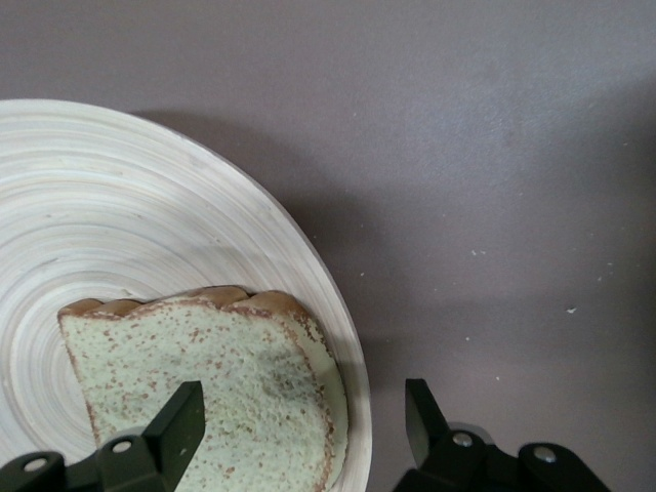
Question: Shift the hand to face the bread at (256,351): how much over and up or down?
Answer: 0.022 meters left and 0.013 meters up, then it's aligned.

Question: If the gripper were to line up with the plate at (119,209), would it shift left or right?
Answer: That's left.

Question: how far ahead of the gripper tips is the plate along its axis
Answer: Around 0.049 meters forward.

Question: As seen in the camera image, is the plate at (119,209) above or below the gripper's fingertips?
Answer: In the camera image, the plate at (119,209) is above the gripper's fingertips.

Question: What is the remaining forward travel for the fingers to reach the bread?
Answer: Looks like 0.013 meters.

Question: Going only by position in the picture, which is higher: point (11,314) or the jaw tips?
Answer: Point (11,314) is higher in the picture.

